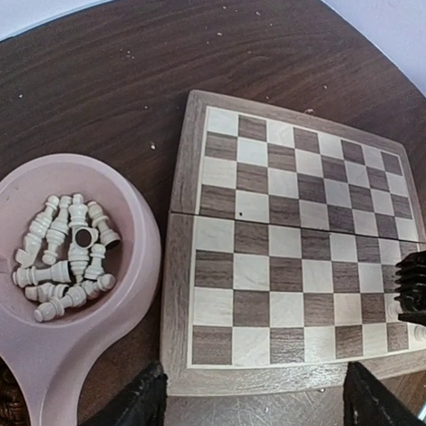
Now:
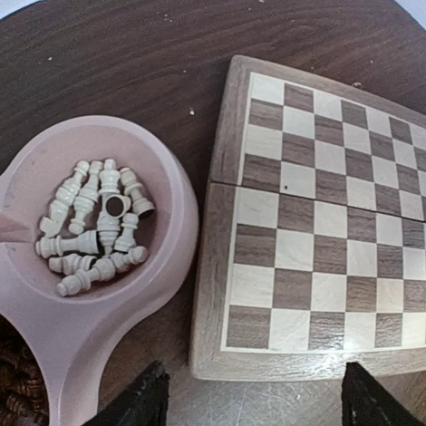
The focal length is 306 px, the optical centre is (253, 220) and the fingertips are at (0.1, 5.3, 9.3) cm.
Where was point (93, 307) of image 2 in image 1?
[68, 331]
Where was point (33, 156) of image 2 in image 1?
[7, 192]
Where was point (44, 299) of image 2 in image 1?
[23, 325]
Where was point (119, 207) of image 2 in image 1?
[87, 239]
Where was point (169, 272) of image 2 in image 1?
[136, 296]
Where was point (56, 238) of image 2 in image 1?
[31, 269]
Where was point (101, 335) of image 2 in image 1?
[76, 357]
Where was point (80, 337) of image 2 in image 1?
[57, 359]
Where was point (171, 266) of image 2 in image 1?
[137, 290]
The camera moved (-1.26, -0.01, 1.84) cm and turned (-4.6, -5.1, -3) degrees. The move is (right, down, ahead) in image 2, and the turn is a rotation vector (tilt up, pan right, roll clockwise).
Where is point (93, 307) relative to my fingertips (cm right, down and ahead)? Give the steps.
Same point in image 1: (68, 331)
Lens distortion: too large to triangulate
Estimated depth ~ 15.9 cm
Right of the camera ~ -9.4 cm
Down from the camera ~ 5.1 cm
Offset = (right, down, depth) - fingertips = (-9.4, 5.1, 15.9) - (0.1, 5.3, 9.3) = (-9.5, -0.2, 6.6) cm
If I closed now, would that point be between the fingertips? no
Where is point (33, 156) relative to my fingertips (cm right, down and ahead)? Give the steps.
Same point in image 1: (7, 192)
Lens distortion: too large to triangulate
Estimated depth ~ 17.6 cm
Right of the camera ~ -15.7 cm
Down from the camera ~ -4.6 cm
Offset = (right, down, depth) - fingertips = (-15.7, -4.6, 17.6) - (0.1, 5.3, 9.3) = (-15.8, -9.9, 8.3) cm
If I closed now, would that point be between the fingertips? no
